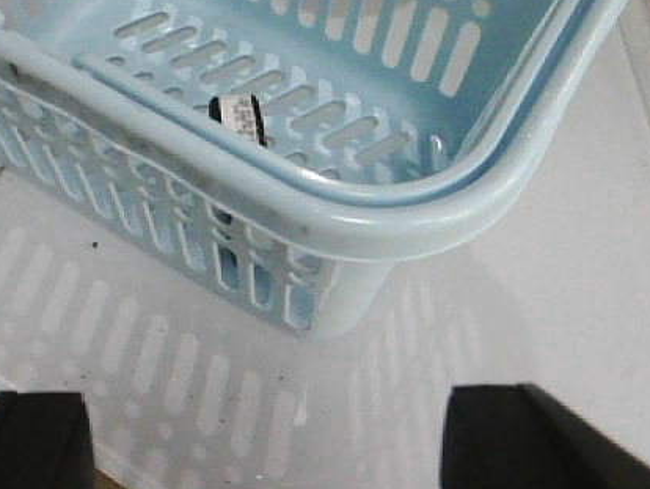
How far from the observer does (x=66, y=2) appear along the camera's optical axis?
47.1 cm

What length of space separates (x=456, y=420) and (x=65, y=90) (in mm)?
182

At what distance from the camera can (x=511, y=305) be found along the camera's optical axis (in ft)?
1.417

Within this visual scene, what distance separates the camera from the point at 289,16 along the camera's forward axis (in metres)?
0.473

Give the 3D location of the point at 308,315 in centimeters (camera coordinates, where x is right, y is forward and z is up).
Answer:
(-0.8, 39.0, -3.6)

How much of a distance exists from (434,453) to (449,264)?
4.15 inches

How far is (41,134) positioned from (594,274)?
30.4 centimetres

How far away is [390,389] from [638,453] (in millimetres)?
123

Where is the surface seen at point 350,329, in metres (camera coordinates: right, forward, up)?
(0.013, 0.401, -0.044)

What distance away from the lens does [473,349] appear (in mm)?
418

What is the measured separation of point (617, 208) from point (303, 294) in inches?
8.26

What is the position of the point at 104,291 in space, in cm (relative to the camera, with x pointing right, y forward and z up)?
(-11.9, 40.7, -2.5)

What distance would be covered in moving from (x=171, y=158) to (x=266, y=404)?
18.6 cm

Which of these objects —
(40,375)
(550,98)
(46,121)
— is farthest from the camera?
(40,375)

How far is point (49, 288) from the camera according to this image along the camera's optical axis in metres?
0.405

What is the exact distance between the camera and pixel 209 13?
49.7 cm

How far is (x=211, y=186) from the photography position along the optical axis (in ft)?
0.782

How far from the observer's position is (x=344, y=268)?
295 millimetres

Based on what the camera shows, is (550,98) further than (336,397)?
No

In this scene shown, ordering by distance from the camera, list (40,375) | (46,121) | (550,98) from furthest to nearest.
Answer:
(40,375) → (46,121) → (550,98)

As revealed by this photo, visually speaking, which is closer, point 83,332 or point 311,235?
point 311,235

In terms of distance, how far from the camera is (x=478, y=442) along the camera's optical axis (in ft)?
0.335

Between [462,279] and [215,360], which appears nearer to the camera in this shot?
[215,360]
